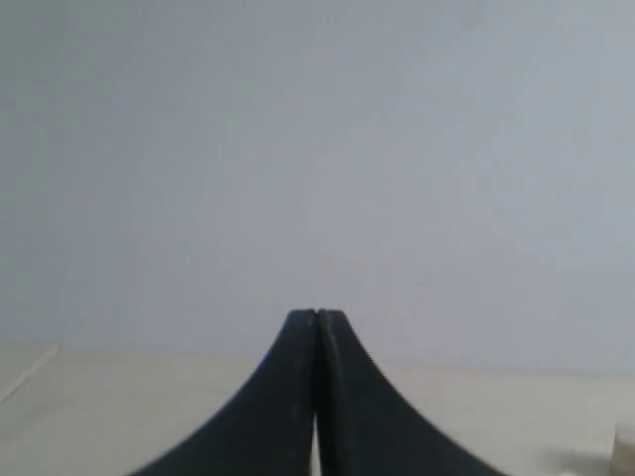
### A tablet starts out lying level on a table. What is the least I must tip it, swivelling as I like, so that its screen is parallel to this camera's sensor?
75 degrees.

